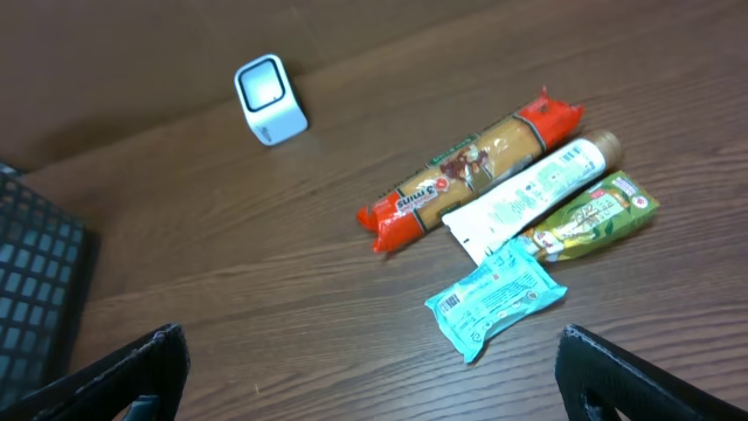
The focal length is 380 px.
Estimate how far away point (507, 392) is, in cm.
38.3
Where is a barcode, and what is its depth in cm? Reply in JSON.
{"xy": [450, 302], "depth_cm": 41.7}
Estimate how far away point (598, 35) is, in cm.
55.1
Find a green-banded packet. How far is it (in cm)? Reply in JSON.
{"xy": [614, 208], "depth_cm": 38.7}
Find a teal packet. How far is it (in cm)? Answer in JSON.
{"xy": [507, 290], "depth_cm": 39.9}
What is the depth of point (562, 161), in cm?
43.4
